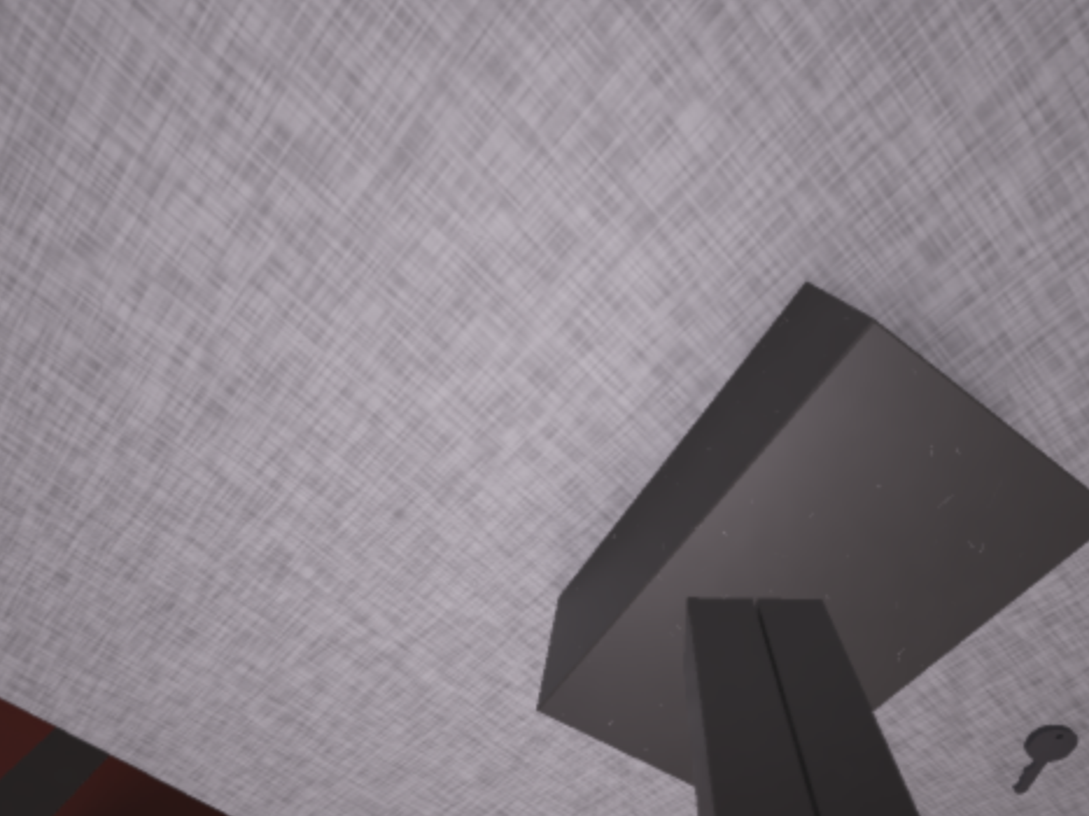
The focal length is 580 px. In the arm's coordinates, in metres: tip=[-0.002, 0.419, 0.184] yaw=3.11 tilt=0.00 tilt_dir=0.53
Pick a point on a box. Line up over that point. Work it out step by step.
Box: at (812, 514)
Going straight down, the gripper lands at: (685, 372)
Offset right in the image: about 0.036 m
Offset up in the image: about -0.024 m
Image right, in the arm's axes = (cos(yaw), sin(yaw)) = (cos(3.11), sin(3.11)) = (-1.000, 0.032)
Image up, in the arm's axes = (-sin(yaw), cos(yaw)) = (-0.032, -1.000)
Move = offset right * image right + offset up * image up = 0.036 * (-1.000, 0.032) + (-0.024) * (-0.032, -1.000) = (-0.035, 0.025) m
Target = tip + move = (-0.002, 0.419) + (-0.035, 0.025) = (-0.037, 0.444) m
Distance to move = sqrt((-0.035)^2 + 0.025^2) = 0.043 m
Already lined up (within 0.02 m)? 0.043 >= 0.02, so no
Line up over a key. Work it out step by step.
Key: at (1045, 751)
Going straight down, the gripper lands at: (685, 372)
Offset right in the image: about 0.215 m
Offset up in the image: about -0.216 m
Image right, in the arm's axes = (cos(yaw), sin(yaw)) = (cos(3.11), sin(3.11)) = (-1.000, 0.032)
Image up, in the arm's axes = (-sin(yaw), cos(yaw)) = (-0.032, -1.000)
Move = offset right * image right + offset up * image up = 0.215 * (-1.000, 0.032) + (-0.216) * (-0.032, -1.000) = (-0.208, 0.223) m
Target = tip + move = (-0.002, 0.419) + (-0.208, 0.223) = (-0.210, 0.642) m
Distance to move = sqrt((-0.208)^2 + 0.223^2) = 0.305 m
Already lined up (within 0.02 m)? 0.305 >= 0.02, so no
